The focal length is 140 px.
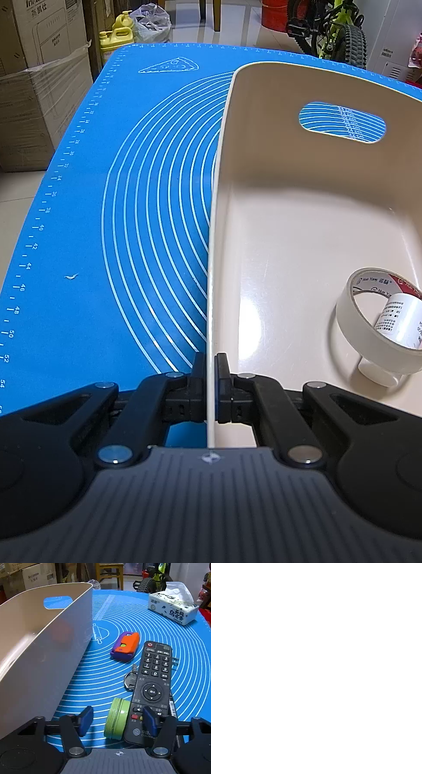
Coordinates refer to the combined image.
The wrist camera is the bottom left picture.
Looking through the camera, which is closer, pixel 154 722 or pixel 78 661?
pixel 154 722

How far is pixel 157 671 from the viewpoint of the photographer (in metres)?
0.194

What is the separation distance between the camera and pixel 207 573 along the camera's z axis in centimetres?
82.6

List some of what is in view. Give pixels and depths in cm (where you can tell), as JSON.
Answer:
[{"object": "basket", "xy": [24, 649]}, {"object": "small bike", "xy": [156, 576], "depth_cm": 80.4}, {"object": "black remote", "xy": [154, 675], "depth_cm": 19.0}, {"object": "tissue pack", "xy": [174, 607], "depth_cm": 33.2}, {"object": "blue mat", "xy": [197, 660], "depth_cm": 25.1}, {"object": "green round tin", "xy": [116, 720], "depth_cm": 13.0}]

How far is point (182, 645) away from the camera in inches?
11.22

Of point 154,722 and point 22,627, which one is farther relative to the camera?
point 22,627

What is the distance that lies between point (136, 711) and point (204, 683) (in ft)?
0.491

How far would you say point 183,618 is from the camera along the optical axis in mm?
325

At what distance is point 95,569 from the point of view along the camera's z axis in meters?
1.608

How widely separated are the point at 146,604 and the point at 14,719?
0.475 m

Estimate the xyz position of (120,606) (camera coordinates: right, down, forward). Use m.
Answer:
(0.043, -0.195, 0.423)

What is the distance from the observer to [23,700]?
0.111 metres

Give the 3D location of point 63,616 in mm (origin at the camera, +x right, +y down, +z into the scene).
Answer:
(-48, -58, 150)

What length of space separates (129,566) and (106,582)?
772mm

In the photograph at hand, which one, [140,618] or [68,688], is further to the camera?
[140,618]

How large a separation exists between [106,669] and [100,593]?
41.6 cm

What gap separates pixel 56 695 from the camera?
0.179 m

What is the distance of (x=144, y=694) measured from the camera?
176 mm
